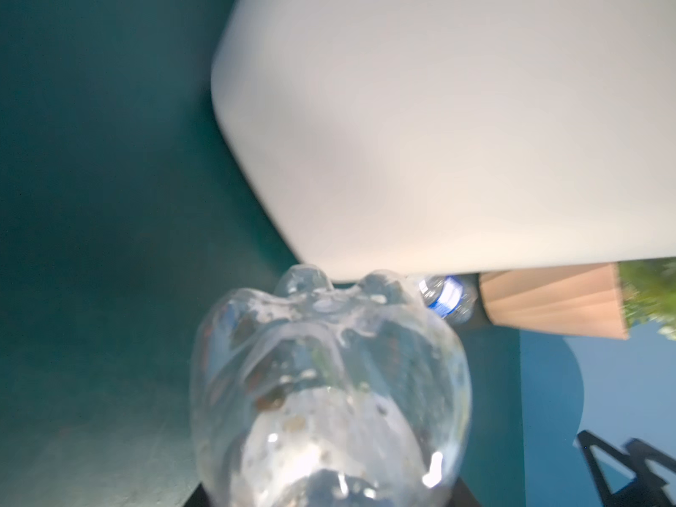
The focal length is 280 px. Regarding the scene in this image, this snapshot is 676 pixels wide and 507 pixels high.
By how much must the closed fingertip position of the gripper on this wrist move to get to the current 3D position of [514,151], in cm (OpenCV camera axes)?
(7.2, -9.5, 2.6)

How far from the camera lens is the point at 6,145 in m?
0.136

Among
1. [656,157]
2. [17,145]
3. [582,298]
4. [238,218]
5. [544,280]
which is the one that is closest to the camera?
[656,157]

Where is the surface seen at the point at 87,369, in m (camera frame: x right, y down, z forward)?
(-0.132, 0.057, 0.139)

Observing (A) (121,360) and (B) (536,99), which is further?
(A) (121,360)

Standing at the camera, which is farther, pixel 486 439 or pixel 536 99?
pixel 486 439

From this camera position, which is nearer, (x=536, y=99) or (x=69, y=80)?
(x=536, y=99)

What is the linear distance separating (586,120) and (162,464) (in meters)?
0.246

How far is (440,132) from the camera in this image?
12.6 cm

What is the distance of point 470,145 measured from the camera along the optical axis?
12.2 centimetres

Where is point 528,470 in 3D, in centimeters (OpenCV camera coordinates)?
(40.1, 42.6, 57.8)

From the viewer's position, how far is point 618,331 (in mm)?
412

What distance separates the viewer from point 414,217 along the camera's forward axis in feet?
0.522

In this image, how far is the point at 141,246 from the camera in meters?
0.167

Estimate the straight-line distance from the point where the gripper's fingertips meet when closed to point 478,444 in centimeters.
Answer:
48.8

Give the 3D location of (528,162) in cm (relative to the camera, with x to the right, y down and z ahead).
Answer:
(7.2, -3.1, 11.4)

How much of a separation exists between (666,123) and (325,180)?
13.6 centimetres

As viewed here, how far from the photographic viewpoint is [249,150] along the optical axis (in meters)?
0.207

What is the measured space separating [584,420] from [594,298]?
0.348 m

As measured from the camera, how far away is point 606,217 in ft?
0.369

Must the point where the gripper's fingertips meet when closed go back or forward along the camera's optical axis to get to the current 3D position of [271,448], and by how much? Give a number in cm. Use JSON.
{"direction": "back", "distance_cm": 3.9}

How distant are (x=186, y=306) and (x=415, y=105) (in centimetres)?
16.7

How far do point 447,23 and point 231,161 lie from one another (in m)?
0.162

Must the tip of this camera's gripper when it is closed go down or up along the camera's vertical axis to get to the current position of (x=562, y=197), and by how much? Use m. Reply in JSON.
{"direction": "up", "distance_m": 0.079}

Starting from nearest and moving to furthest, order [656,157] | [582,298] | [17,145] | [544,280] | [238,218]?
[656,157]
[17,145]
[238,218]
[582,298]
[544,280]

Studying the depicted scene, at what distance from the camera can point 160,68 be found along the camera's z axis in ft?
0.633

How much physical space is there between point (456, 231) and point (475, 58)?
0.234 ft
